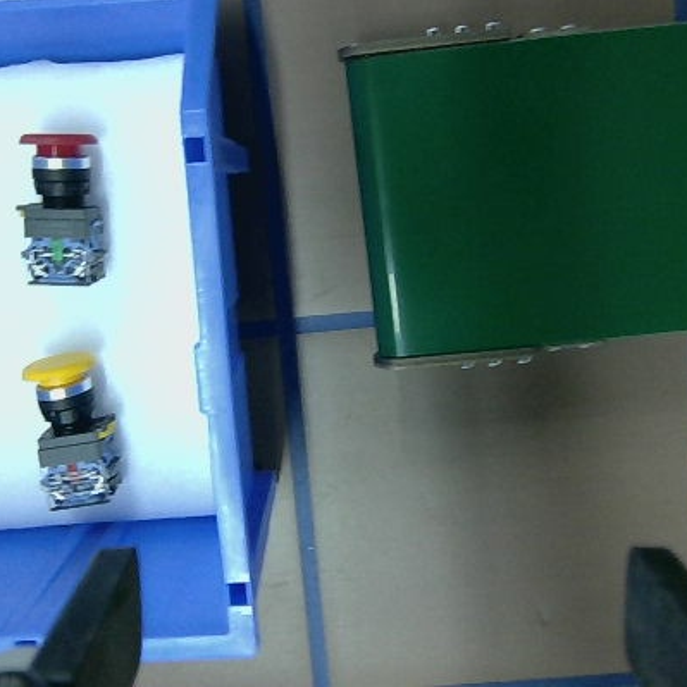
Prompt: Panning which way, left or right, would be sensible if you want the red-capped button at (57, 200) centred in the shot?
Response: Left

Prompt: If the robot was trying to centre the red-capped button at (57, 200), did its aim overshoot to the left?
Response: No

